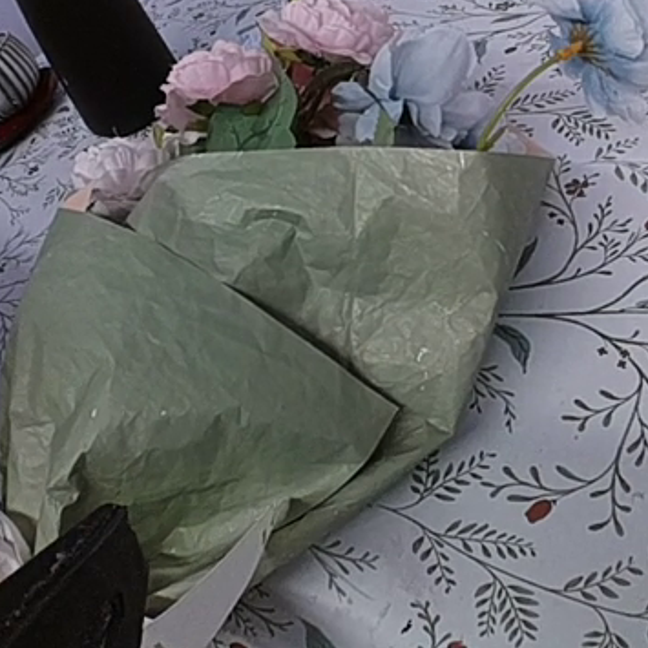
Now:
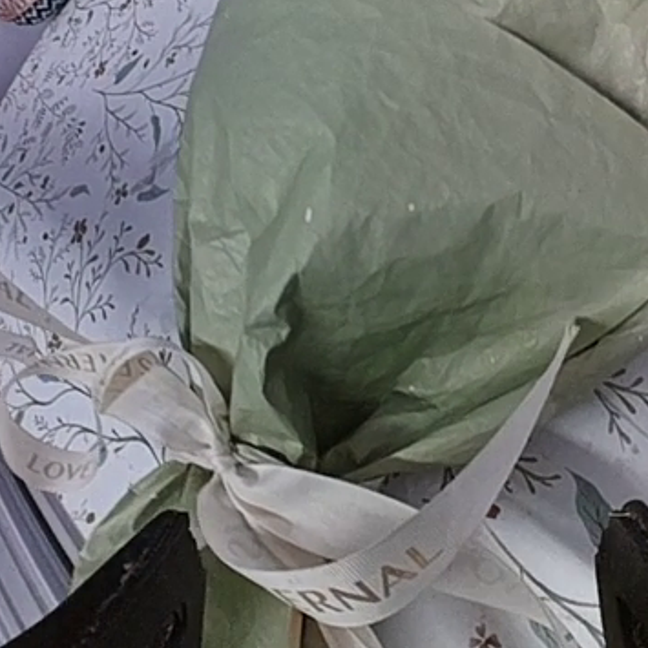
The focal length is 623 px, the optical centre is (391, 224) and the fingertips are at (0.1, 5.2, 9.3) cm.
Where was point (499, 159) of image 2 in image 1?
[225, 383]
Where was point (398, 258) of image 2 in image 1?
[154, 448]
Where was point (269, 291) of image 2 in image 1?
[65, 464]
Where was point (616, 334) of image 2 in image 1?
[317, 510]
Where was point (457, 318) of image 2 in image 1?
[202, 496]
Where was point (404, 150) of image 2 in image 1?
[160, 373]
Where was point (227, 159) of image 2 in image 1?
[41, 367]
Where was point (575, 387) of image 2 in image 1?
[285, 548]
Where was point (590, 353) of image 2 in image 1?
[297, 523]
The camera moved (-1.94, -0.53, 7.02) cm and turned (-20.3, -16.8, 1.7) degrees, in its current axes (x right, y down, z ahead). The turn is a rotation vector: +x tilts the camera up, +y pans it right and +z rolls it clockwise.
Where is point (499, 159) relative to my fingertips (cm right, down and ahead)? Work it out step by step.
In image 1: (225, 383)
Lens distortion: too large to triangulate
Estimated depth ~ 14.7 cm
Right of the camera = (x - centre x) * depth / focal length = (499 - 391) * 14.7 / 623 = 2.5 cm
Down from the camera = (y - centre y) * depth / focal length = (159 - 224) * 14.7 / 623 = -1.5 cm
Offset = (right, down, depth) - fingertips = (2.5, -1.5, 14.7) - (0.1, 5.2, 9.3) = (2.4, -6.7, 5.4) cm
Between the fingers? no
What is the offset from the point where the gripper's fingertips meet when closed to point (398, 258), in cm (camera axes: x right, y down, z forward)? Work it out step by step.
In image 1: (154, 448)
Lens distortion: too large to triangulate
Estimated depth ~ 15.1 cm
Right of the camera = (x - centre x) * depth / focal length = (398 - 391) * 15.1 / 623 = 0.2 cm
Down from the camera = (y - centre y) * depth / focal length = (258 - 224) * 15.1 / 623 = 0.8 cm
Offset = (right, down, depth) - fingertips = (0.2, 0.8, 15.1) - (0.1, 5.2, 9.3) = (0.1, -4.4, 5.8) cm
Between the fingers? no
